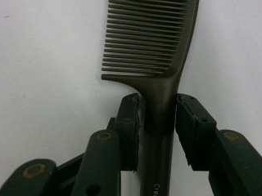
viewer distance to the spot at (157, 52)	9 cm
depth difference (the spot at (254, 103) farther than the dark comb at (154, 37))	4 cm
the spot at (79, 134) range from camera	11 cm
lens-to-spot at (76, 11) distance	10 cm
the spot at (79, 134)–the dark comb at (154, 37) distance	7 cm
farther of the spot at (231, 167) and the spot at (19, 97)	the spot at (19, 97)
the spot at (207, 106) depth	12 cm
